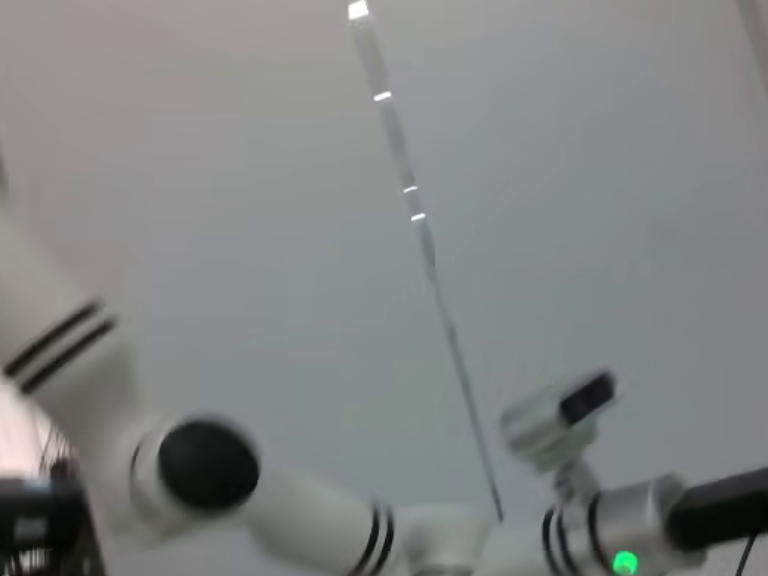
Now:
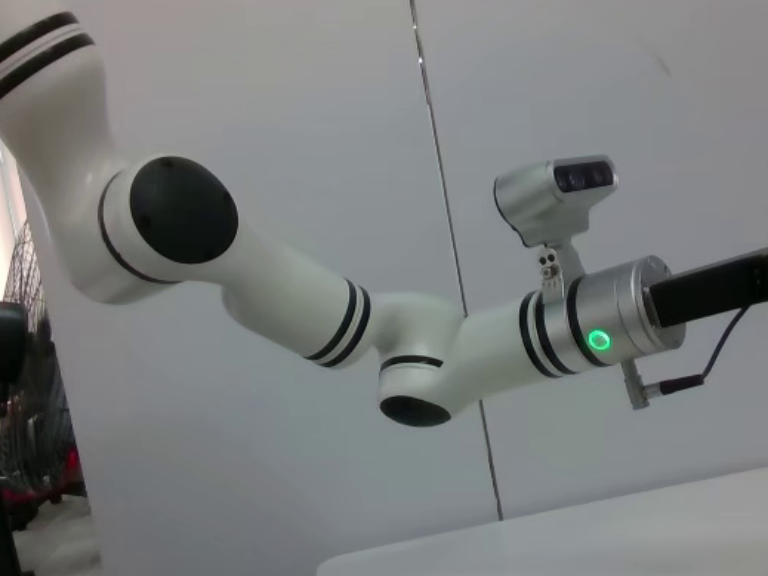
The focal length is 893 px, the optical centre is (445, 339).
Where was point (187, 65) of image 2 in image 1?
[208, 279]
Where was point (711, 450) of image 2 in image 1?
out of view
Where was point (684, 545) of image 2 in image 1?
out of view
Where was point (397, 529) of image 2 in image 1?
out of view
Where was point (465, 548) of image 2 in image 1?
out of view
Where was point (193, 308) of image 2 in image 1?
hidden
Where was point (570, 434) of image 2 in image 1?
out of view
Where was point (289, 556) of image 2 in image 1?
out of view
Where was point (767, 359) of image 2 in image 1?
out of view
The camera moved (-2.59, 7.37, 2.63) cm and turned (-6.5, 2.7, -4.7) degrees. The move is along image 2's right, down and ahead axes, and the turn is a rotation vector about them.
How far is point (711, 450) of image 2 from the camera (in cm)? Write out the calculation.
Match in image 1: out of view, so can't triangulate
Depth by eye ≈ 92.7 cm
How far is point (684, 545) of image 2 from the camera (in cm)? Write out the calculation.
Match in image 1: out of view, so can't triangulate
Depth by eye ≈ 74.4 cm
